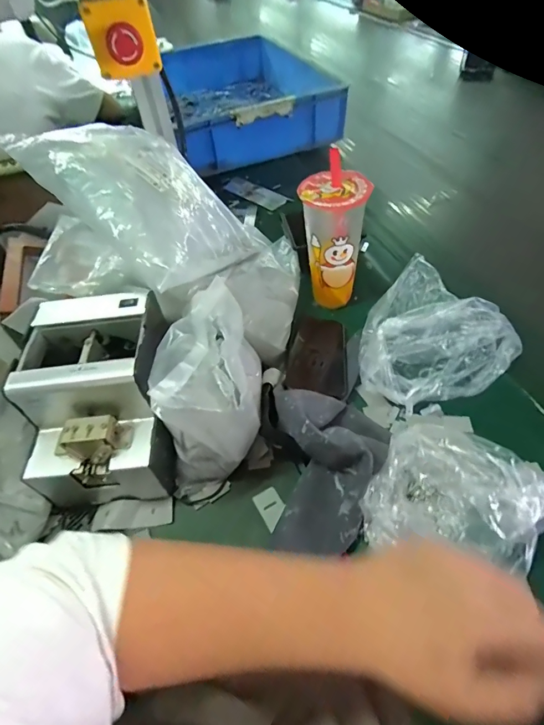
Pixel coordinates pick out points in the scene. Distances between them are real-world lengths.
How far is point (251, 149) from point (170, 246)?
571 millimetres

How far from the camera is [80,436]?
15.23 inches

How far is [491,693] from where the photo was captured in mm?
232

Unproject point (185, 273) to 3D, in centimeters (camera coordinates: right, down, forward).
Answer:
(-9.5, -9.8, 45.2)

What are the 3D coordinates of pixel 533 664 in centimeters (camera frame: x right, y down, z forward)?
(14.9, 17.2, 23.3)

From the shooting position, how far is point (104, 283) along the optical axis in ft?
1.631

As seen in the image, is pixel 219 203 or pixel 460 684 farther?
pixel 219 203

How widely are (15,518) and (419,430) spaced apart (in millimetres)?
431

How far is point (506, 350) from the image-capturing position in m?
0.513

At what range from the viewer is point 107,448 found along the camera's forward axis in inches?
15.27

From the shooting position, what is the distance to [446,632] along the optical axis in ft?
0.823

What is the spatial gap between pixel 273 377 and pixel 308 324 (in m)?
0.194

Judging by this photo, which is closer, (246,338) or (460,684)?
(460,684)

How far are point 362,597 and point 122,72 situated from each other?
1.911 feet

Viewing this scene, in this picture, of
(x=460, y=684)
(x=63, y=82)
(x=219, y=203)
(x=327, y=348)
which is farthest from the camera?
(x=63, y=82)

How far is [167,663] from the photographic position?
0.285 m

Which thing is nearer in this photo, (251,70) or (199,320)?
(199,320)

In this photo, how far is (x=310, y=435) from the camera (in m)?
0.404

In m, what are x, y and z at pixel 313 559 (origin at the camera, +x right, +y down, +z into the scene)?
(0.031, 0.150, 0.311)

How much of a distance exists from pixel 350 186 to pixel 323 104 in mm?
527

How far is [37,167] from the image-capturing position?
18.84 inches

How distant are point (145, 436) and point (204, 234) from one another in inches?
10.07

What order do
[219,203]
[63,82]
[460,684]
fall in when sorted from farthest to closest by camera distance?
[63,82] > [219,203] > [460,684]
